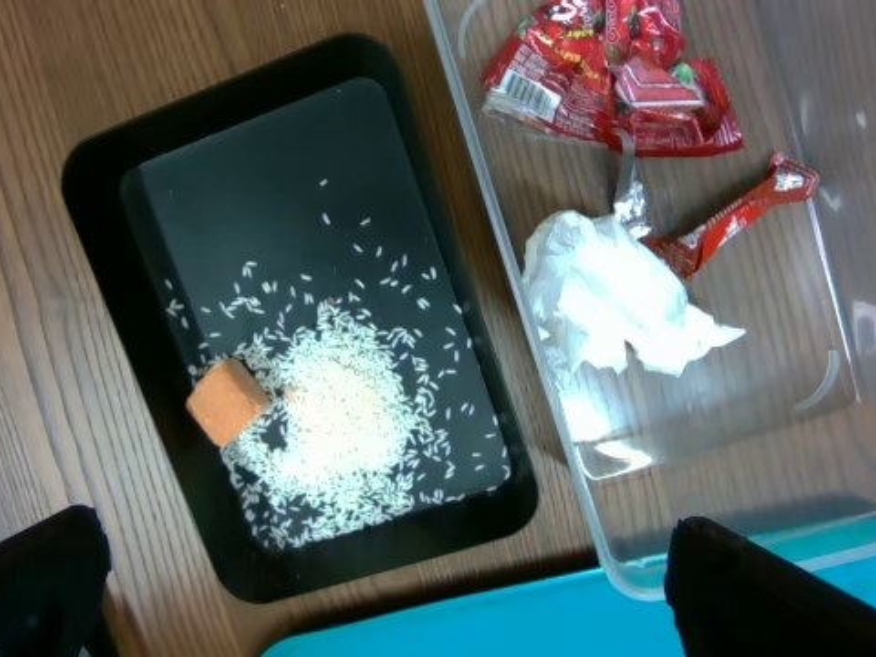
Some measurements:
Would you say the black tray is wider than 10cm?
Yes.

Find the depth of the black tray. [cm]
33cm.

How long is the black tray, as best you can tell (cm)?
28cm.

